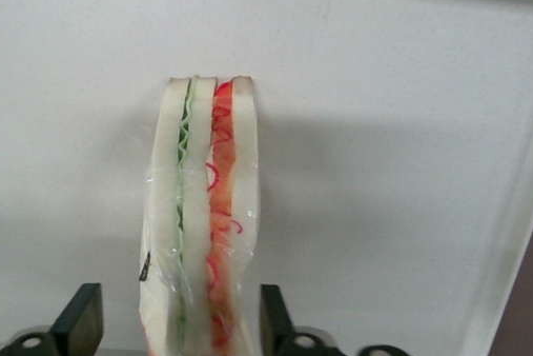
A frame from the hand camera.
Estimate the straight-line distance from the gripper tips to the wedge sandwich at 201,238.

2.6 cm

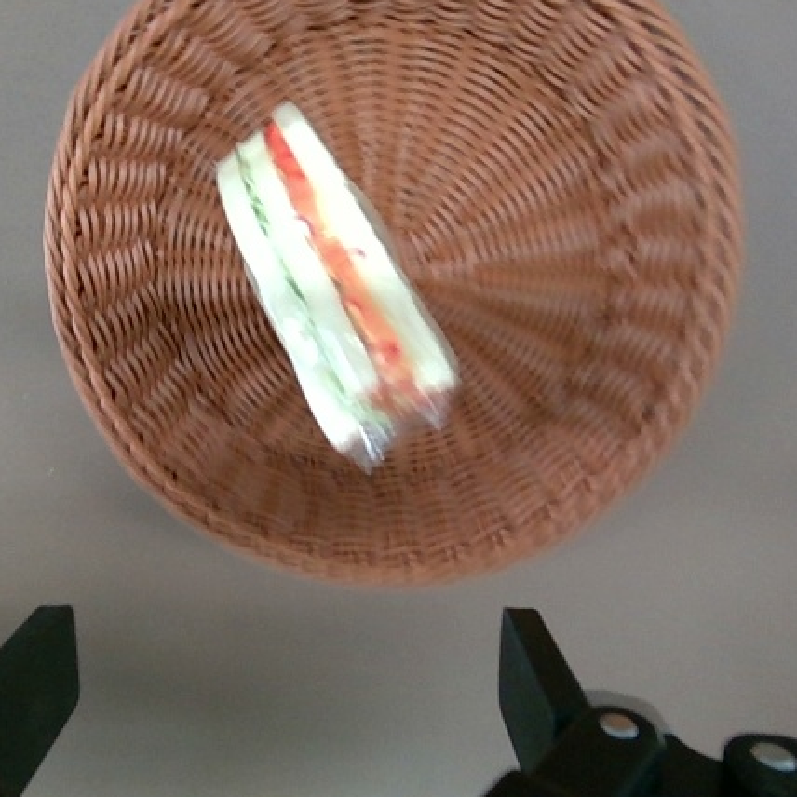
Estimate the straight-line distance from the gripper tips to the round reddish-brown wicker basket at 585,211.

25.3 cm

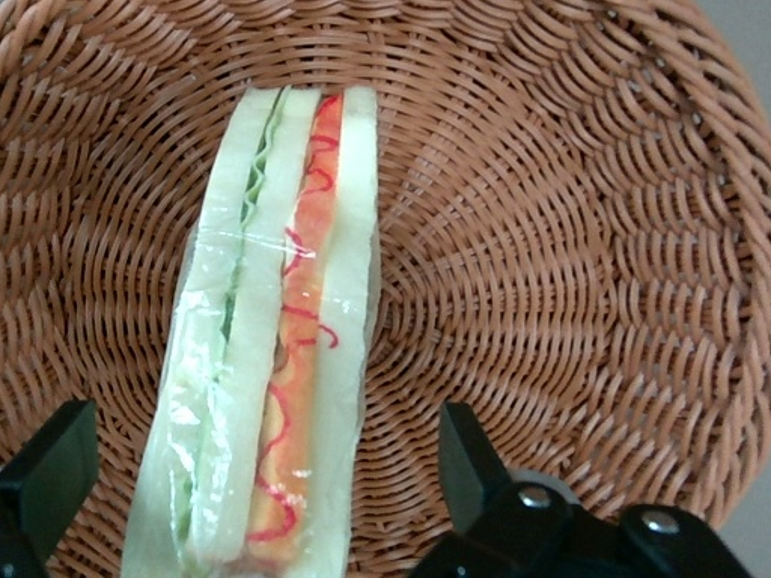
Estimate the straight-line distance from the gripper tips to the sandwich at 276,351.

2.7 cm

